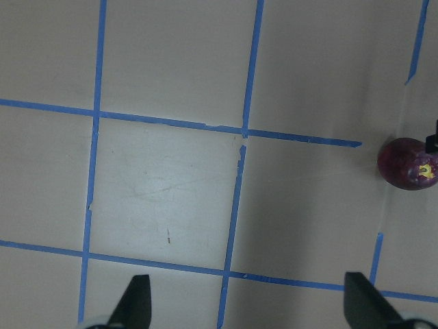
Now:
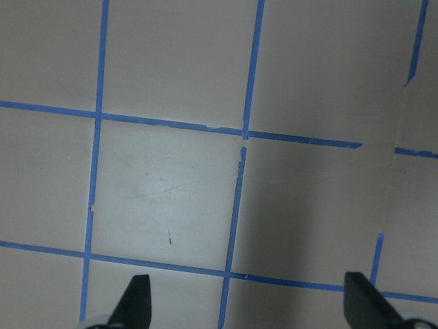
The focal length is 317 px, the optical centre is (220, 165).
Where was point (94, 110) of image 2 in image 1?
[92, 108]
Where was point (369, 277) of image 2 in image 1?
[368, 277]
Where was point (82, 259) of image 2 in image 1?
[81, 258]
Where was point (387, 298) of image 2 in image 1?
[386, 297]
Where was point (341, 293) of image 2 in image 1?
[341, 292]
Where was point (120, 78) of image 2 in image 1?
[119, 76]
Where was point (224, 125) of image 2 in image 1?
[224, 123]
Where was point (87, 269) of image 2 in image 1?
[85, 269]
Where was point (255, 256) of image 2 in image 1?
[254, 255]
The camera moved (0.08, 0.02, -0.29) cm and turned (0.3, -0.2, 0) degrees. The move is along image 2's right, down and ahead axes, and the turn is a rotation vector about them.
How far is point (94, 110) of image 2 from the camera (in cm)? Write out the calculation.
Match in image 1: (92, 108)
Lens distortion: small
With the camera's turn undone = (92, 108) rotated by (-0.3, 0.2, 0) degrees = (93, 110)
Shift in x = 93 − 94 = -1 px, too small to triangulate
Depth by eye ≈ 50.9 cm
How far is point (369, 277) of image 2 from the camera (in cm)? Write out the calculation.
Match in image 1: (368, 277)
Lens distortion: small
With the camera's turn undone = (368, 277) rotated by (-0.3, 0.2, 0) degrees = (370, 279)
Shift in y = 279 − 277 = 2 px, too small to triangulate
Depth by eye ≈ 52.5 cm
